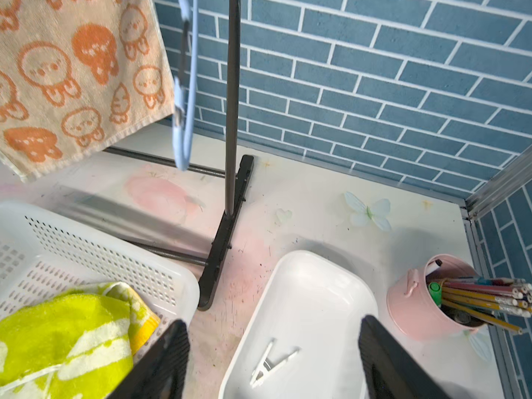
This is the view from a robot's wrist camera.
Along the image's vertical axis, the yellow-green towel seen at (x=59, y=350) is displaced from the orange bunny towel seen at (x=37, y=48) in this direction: down.
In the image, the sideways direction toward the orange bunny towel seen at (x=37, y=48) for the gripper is left.
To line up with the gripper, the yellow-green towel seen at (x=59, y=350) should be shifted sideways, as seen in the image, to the right.
